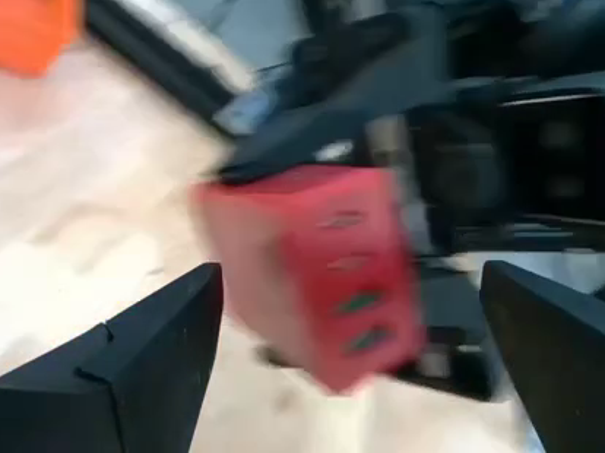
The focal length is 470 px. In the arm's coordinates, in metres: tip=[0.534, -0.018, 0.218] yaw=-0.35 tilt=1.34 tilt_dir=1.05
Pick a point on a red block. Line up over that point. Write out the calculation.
Red block: at (306, 234)
Spot straight below the gripper: (351, 277)
Gap right in the picture ≈ -0.017 m
Gap up in the picture ≈ -0.002 m
Picture right, in the arm's axes = (cos(yaw), sin(yaw)) = (cos(-0.35), sin(-0.35)) = (0.939, -0.343)
Picture up, in the arm's axes = (-sin(yaw), cos(yaw)) = (0.343, 0.939)
Move = gap right × picture right + gap up × picture up = -0.017 × (0.939, -0.343) + (-0.002) × (0.343, 0.939) = (-0.017, 0.004) m
Target = tip + move = (0.534, -0.018) + (-0.017, 0.004) = (0.517, -0.014) m
Distance to move = √((-0.017)² + 0.004²) = 0.017 m
Lined up to begin with (within 0.02 m)? 0.017 < 0.02, so yes
